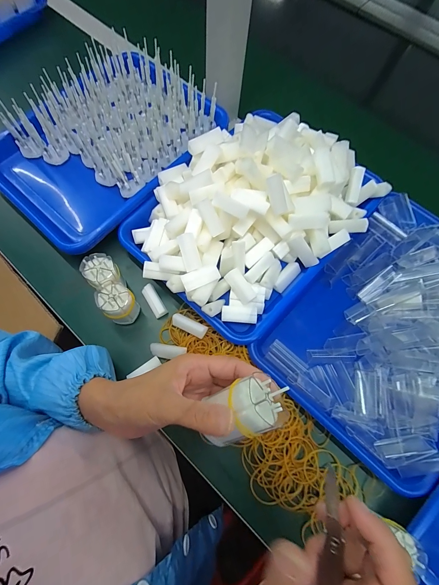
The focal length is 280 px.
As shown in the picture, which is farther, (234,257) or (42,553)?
(234,257)

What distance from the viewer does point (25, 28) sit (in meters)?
0.575

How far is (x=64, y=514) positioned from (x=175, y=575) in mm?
147

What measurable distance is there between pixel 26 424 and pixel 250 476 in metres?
0.243

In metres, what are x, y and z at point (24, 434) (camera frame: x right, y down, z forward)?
(-0.168, 0.123, 0.216)

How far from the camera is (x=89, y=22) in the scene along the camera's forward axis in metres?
0.597

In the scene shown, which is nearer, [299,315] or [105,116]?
[299,315]

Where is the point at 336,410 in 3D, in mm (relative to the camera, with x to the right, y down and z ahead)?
(135, 140, 323)

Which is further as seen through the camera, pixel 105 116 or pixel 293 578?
pixel 105 116

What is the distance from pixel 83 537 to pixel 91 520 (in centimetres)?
1.3

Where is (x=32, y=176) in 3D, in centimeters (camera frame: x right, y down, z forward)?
(-30.3, -18.3, 43.7)

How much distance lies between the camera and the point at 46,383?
0.239 meters

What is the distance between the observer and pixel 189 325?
1.128 ft

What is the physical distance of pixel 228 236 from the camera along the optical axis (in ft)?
1.266

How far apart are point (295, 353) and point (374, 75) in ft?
2.179

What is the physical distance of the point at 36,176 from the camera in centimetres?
43.9

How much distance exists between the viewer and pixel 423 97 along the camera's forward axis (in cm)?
63.7

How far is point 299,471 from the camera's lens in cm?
30.8

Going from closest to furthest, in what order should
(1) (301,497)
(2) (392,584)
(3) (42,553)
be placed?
(2) (392,584)
(3) (42,553)
(1) (301,497)

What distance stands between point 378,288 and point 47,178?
1.708 ft

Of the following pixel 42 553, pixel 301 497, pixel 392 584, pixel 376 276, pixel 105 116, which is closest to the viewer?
pixel 392 584

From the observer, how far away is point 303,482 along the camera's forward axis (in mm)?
304

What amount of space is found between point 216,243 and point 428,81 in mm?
616
